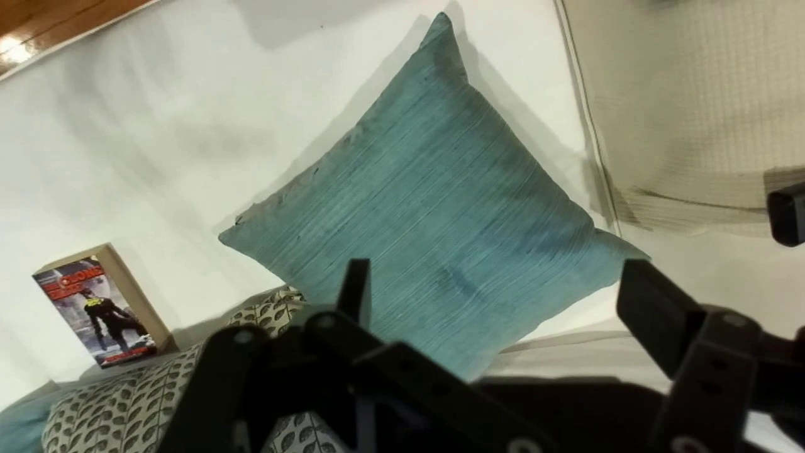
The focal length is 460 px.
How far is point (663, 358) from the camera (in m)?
0.13
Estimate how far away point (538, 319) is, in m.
0.54
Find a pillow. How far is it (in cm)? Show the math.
Location: (429, 197)
Opposite edges: (343, 138), (534, 327)
Apparent size = √((534 − 343)² + (327 − 138)²) = 269 px
Real size ≈ 31.0 cm
Distance = focal length × real size / apparent size = 460 × 31.0 / 269 = 53.0 cm
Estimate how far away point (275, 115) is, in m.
0.58
